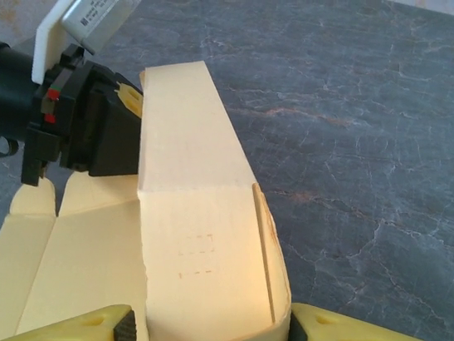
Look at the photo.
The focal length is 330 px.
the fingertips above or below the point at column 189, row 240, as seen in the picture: Below.
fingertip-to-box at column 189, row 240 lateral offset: Left 0.006 meters.
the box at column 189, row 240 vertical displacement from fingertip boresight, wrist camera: Up 0.019 meters.
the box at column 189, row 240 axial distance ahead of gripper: 0.012 meters.
